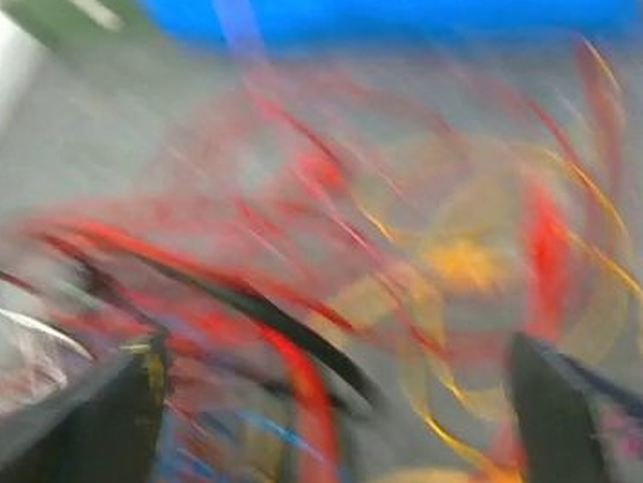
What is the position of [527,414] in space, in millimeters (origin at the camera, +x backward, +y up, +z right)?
(-134, -33, 39)

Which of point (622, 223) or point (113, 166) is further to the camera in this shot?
point (113, 166)

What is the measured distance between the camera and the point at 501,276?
0.325m

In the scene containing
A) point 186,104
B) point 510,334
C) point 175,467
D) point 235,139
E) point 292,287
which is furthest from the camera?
point 186,104

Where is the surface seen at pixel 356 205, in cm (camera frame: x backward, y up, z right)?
(-38.7, 2.0, 1.9)

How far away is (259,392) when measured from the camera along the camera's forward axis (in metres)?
0.344

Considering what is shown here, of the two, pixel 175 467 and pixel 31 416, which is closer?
pixel 31 416

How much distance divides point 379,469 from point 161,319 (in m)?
0.156

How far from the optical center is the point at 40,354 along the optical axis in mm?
444

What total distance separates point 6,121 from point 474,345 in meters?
0.464

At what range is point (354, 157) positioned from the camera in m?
0.407

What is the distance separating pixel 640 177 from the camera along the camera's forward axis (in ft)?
1.055

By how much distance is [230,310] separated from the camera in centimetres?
37.6

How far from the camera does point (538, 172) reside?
0.347 metres

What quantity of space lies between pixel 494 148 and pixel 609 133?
5.6 centimetres

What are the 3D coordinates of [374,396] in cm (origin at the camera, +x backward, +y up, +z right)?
(-32.4, -7.1, 2.4)

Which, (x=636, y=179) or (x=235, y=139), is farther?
(x=235, y=139)

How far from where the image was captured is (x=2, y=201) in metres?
0.548

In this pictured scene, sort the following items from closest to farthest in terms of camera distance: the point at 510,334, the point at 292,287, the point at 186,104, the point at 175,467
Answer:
the point at 510,334
the point at 175,467
the point at 292,287
the point at 186,104

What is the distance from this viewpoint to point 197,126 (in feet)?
1.595

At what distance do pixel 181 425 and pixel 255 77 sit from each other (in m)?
0.244

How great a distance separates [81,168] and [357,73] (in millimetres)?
220
